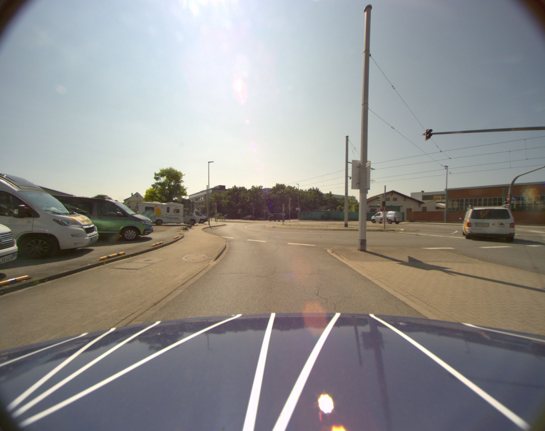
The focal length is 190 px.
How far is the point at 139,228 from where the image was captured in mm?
9465

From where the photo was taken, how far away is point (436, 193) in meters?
79.5

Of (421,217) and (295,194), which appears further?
(295,194)

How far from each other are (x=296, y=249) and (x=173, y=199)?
51.3 meters

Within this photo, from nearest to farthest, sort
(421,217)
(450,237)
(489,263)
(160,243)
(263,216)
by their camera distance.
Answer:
(489,263) → (160,243) → (450,237) → (421,217) → (263,216)

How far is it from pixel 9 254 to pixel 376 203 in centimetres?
5628

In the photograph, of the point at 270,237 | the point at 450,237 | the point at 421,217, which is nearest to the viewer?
the point at 270,237

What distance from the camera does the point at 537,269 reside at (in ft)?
19.9

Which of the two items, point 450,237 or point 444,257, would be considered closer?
point 444,257

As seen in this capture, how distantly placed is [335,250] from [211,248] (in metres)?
6.21

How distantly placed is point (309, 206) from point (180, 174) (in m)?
41.6

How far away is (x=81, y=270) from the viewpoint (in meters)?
5.25

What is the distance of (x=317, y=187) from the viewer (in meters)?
74.8

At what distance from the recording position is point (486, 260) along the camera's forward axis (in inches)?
297

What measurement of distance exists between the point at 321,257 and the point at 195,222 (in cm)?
2141

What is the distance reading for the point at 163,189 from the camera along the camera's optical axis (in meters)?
47.3

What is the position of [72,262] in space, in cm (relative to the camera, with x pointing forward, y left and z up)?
(595, 623, -140)

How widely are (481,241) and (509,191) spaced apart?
24.5 metres

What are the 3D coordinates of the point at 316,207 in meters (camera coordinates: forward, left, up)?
(66.51, -15.01, 3.55)

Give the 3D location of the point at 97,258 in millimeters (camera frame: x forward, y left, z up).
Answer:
(6576, 6040, -1386)

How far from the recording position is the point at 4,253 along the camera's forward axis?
13.6 feet

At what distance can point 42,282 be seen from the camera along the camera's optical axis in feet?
14.2

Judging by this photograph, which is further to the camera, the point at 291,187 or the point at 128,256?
the point at 291,187
